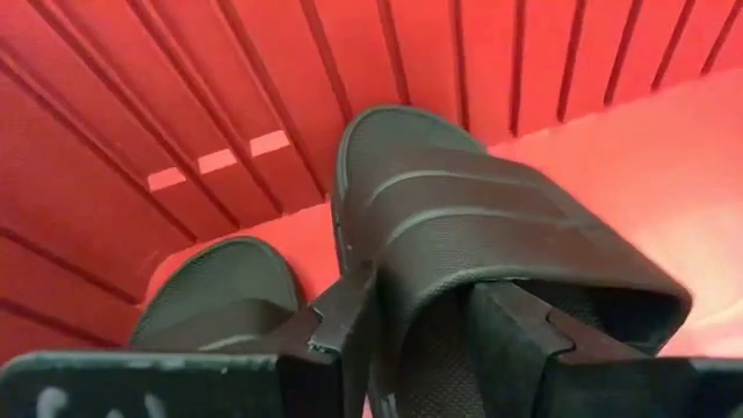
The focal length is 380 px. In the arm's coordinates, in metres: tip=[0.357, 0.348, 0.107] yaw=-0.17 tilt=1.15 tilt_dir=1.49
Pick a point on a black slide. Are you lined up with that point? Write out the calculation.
Black slide: pixel (488, 232)
Going straight down, the gripper lands at: (409, 278)
Offset right in the picture: about 0.023 m
Offset up in the picture: about 0.003 m
Picture right, in the arm's axes = (cos(yaw), sin(yaw)) = (cos(-0.17), sin(-0.17)) = (0.986, -0.169)
Picture up, in the arm's axes = (-sin(yaw), cos(yaw)) = (0.169, 0.986)
Move = offset right * picture right + offset up * picture up = 0.023 * (0.986, -0.169) + 0.003 * (0.169, 0.986) = (0.023, -0.001) m
Target = tip + move = (0.357, 0.348) + (0.023, -0.001) = (0.380, 0.347) m
Length of the move = sqrt(0.023^2 + (-0.001)^2) = 0.023 m
Lined up (within 0.02 m)? 0.023 >= 0.02, so no
